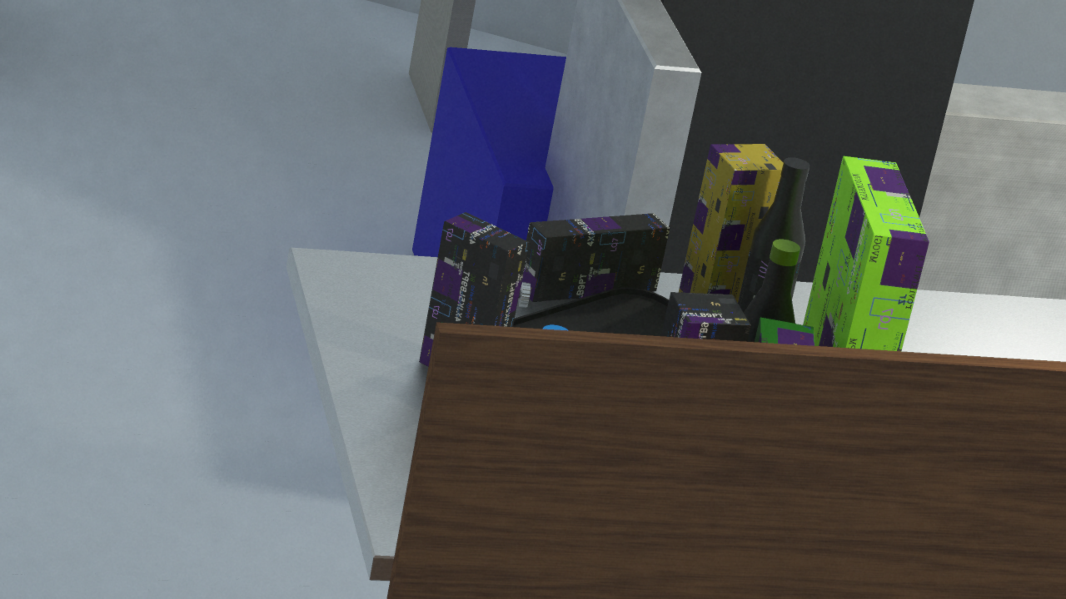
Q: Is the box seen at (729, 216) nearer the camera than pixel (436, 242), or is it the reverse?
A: box seen at (729, 216)
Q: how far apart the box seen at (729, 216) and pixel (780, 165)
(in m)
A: 0.08
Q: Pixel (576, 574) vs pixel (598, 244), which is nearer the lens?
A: pixel (576, 574)
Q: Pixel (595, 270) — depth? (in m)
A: 3.78
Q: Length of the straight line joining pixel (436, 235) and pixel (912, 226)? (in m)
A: 2.23
